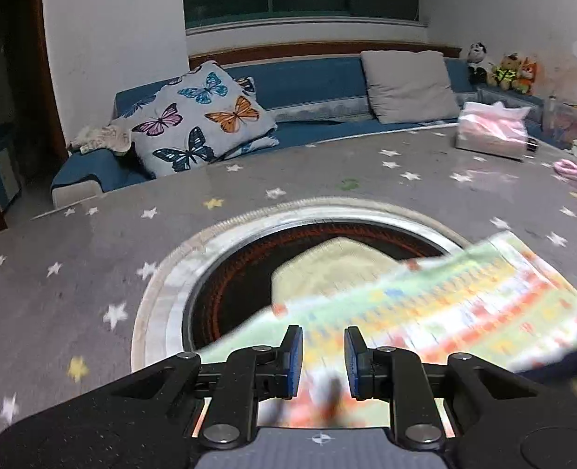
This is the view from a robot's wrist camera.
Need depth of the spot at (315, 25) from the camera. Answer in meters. Depth: 2.227 m.
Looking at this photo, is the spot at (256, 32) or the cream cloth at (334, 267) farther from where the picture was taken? The spot at (256, 32) sits farther back.
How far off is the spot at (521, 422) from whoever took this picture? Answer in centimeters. 4.8 cm from the camera.
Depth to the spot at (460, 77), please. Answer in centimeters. 202.7 cm.
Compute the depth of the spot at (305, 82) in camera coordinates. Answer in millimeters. 1803 mm from the camera.
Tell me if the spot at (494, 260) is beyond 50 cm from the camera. no
